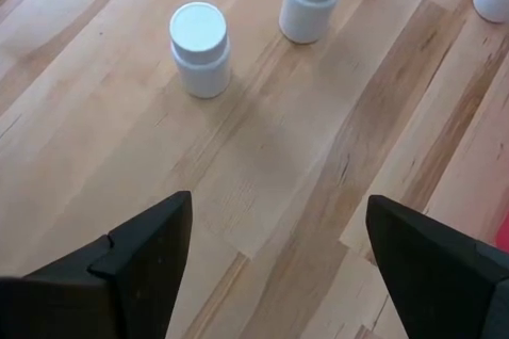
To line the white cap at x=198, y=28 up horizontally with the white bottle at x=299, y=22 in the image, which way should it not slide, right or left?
left

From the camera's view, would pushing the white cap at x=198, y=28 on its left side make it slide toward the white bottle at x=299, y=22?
yes

